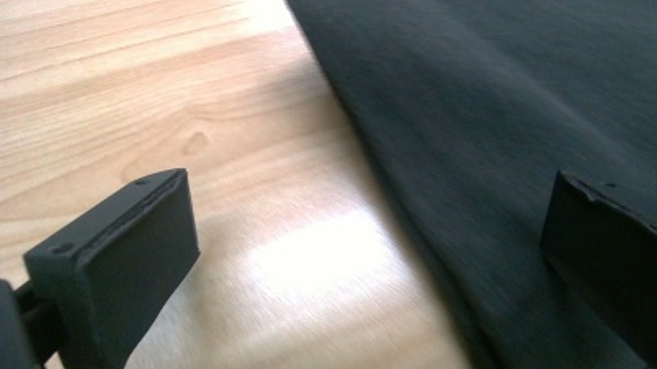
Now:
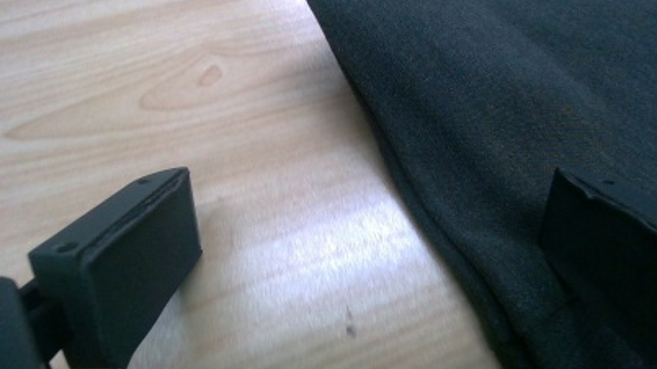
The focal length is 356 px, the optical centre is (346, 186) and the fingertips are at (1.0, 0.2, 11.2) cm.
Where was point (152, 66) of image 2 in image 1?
[134, 134]
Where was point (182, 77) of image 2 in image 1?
[165, 146]
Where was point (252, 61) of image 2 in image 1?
[238, 125]
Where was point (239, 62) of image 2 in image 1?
[225, 128]
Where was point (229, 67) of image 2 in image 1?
[215, 133]
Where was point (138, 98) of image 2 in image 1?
[119, 171]
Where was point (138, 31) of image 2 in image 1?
[117, 96]
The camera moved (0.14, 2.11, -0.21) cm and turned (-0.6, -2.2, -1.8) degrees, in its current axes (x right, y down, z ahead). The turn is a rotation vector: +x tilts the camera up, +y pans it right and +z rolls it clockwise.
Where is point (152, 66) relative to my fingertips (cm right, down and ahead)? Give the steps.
Match in image 1: (134, 134)
Lens distortion: small
Without the rotation = (134, 134) rotated by (0.6, 2.2, 1.8) degrees = (154, 125)
Disparity in y = 125 − 66 = 59 px
Pixels from centre = 125 − 186 = -61 px
Depth = (focal length × move down − pixels from centre × move ahead) / disparity = (356 × 2.11 − (-61) × (-0.21)) / 59 = (751.16 − 12.81) / 59 = 738.35 / 59 = 12.5 cm
Right of the camera = (x − centre x) × depth / focal length = (152 − 346) × 12.5 / 356 = -6.8 cm
Down from the camera = (y − centre y) × depth / focal length = (66 − 186) × 12.5 / 356 = -4.2 cm
From the fingertips = (right, down, depth) − fingertips = (-6.8, -4.2, 12.5) − (1.0, 0.2, 11.2) = (-7.8, -4.4, 1.3) cm
Is that point where the fingertips would close? no
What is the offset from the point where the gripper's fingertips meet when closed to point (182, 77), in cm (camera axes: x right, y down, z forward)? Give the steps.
Match in image 1: (165, 146)
Lens distortion: small
Without the rotation = (165, 146) rotated by (0.6, 2.2, 1.8) degrees = (183, 138)
Disparity in y = 138 − 77 = 61 px
Pixels from centre = 138 − 186 = -48 px
Depth = (focal length × move down − pixels from centre × move ahead) / disparity = (356 × 2.11 − (-48) × (-0.21)) / 61 = (751.16 − 10.08) / 61 = 741.08 / 61 = 12.1 cm
Right of the camera = (x − centre x) × depth / focal length = (182 − 346) × 12.1 / 356 = -5.6 cm
Down from the camera = (y − centre y) × depth / focal length = (77 − 186) × 12.1 / 356 = -3.7 cm
From the fingertips = (right, down, depth) − fingertips = (-5.6, -3.7, 12.1) − (1.0, 0.2, 11.2) = (-6.6, -3.9, 0.9) cm
Is that point where the fingertips would close? no
